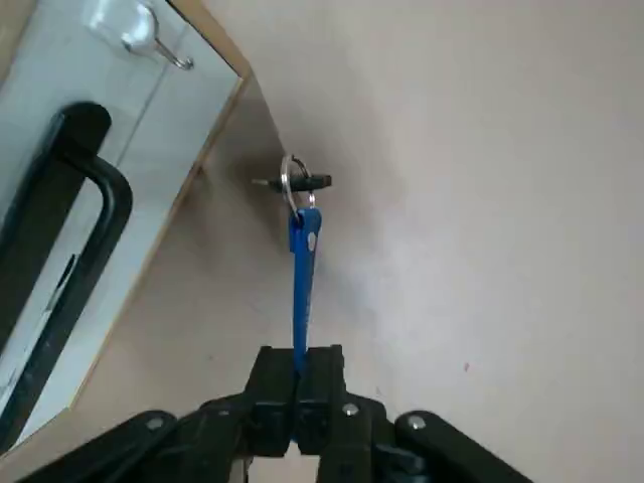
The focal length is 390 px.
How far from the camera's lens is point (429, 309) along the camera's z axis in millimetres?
327

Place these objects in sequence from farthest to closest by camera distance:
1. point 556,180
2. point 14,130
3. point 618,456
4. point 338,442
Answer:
point 618,456 → point 556,180 → point 14,130 → point 338,442

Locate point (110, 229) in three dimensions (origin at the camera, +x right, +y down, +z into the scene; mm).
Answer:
(-91, -7, 165)

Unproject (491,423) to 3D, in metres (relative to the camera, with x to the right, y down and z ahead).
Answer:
(0.146, 0.156, 0.339)

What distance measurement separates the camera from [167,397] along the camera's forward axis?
1.155 feet

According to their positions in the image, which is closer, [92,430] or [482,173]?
[482,173]

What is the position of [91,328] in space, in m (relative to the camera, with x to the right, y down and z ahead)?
(-0.181, 0.064, 0.298)

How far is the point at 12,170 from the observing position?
5.73 inches

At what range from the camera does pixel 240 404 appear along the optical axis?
108 millimetres

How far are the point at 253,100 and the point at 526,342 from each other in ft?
0.989

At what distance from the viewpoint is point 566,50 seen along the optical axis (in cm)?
29.0

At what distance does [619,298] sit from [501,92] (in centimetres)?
19.4

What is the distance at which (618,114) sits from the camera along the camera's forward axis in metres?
0.294

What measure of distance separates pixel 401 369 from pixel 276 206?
17.6 centimetres

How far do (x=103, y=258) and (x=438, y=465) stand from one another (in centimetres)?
15.5

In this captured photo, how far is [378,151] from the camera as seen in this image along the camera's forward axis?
1.014ft

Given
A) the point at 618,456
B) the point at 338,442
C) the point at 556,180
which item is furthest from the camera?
the point at 618,456

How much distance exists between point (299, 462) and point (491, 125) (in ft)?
1.100

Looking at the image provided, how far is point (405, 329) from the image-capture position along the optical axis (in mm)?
330

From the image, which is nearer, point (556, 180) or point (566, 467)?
point (556, 180)

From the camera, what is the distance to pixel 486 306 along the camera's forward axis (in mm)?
323

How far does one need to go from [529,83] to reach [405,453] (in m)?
0.300

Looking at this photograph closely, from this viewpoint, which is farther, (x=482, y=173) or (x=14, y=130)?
(x=482, y=173)
